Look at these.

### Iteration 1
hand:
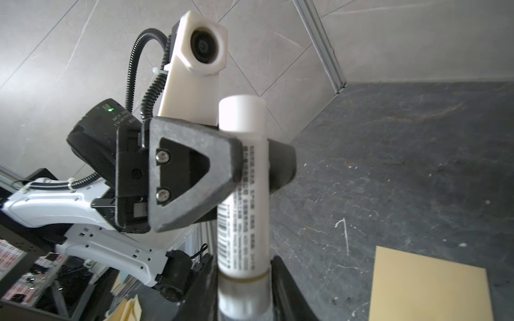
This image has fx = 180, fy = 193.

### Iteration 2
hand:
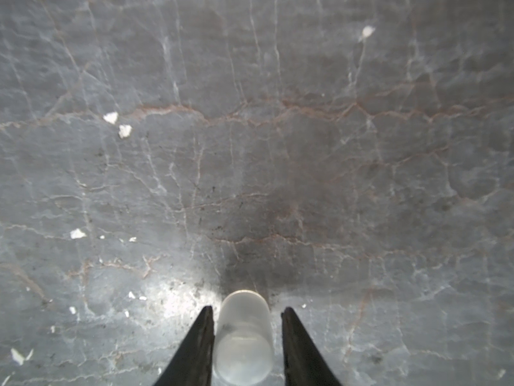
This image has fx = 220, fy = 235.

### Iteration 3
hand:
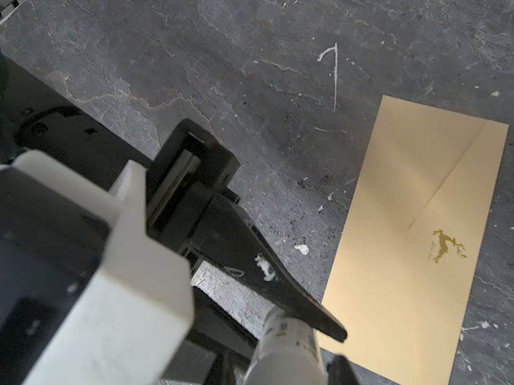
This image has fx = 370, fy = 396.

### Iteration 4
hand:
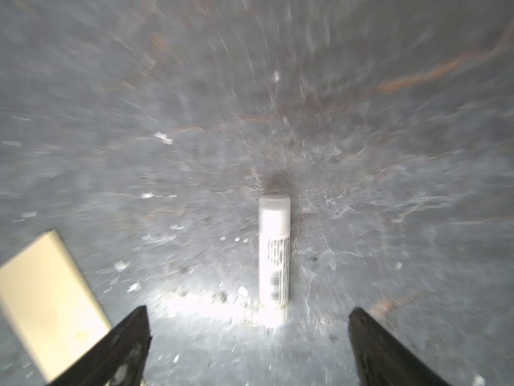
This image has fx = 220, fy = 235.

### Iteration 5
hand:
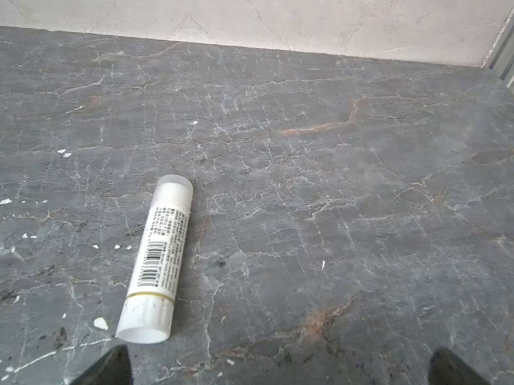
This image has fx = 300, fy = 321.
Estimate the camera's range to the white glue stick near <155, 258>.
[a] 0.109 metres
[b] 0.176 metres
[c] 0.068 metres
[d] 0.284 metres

[b] 0.176 metres

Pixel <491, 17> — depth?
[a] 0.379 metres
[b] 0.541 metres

[a] 0.379 metres

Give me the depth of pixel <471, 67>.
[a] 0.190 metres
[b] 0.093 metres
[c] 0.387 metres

[c] 0.387 metres

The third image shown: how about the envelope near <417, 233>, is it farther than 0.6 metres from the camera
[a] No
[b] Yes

[a] No

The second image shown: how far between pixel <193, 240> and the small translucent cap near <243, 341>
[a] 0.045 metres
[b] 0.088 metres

[a] 0.045 metres

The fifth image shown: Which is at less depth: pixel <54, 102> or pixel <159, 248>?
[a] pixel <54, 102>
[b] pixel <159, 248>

[b] pixel <159, 248>

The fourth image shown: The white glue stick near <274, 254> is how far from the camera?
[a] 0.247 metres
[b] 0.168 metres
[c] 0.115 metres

[b] 0.168 metres

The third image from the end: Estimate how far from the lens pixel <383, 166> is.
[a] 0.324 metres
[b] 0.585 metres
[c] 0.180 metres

[a] 0.324 metres

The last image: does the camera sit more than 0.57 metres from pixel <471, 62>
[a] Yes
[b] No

[b] No

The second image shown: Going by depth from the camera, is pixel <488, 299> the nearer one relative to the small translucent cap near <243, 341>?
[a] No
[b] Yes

[a] No

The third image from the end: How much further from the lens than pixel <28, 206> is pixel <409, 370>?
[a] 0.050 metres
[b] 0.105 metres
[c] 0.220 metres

[c] 0.220 metres

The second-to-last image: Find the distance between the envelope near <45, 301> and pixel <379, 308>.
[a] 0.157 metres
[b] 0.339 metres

[b] 0.339 metres

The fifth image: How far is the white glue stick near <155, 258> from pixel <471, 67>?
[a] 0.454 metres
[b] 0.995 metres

[a] 0.454 metres

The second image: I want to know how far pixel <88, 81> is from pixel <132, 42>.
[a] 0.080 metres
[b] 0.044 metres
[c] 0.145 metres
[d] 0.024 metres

[d] 0.024 metres

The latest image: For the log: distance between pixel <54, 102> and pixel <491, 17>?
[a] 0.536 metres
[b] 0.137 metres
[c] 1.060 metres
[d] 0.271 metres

[a] 0.536 metres

